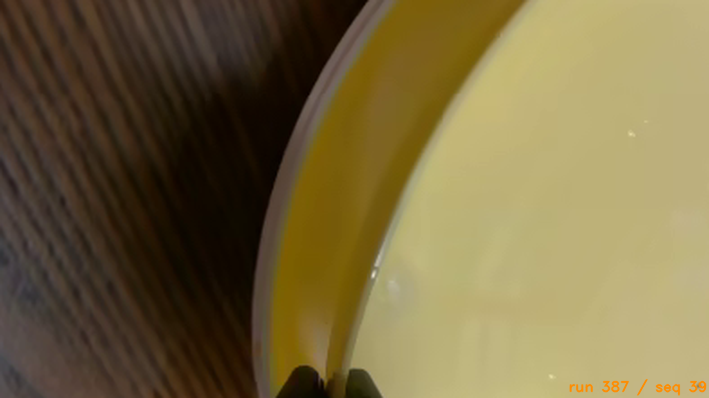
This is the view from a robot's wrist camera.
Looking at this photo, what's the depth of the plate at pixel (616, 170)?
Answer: roughly 129 mm
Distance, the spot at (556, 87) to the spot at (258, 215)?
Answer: roughly 65 mm
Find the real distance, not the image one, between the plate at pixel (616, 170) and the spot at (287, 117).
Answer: roughly 72 mm
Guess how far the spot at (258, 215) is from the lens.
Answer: roughly 123 mm
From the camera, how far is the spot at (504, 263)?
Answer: roughly 125 mm
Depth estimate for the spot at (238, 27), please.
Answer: roughly 111 mm
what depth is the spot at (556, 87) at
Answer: roughly 115 mm
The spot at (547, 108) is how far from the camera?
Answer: roughly 116 mm
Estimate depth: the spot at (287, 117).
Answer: roughly 120 mm
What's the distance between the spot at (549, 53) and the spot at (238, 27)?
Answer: roughly 59 mm
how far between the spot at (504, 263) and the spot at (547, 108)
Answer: roughly 33 mm
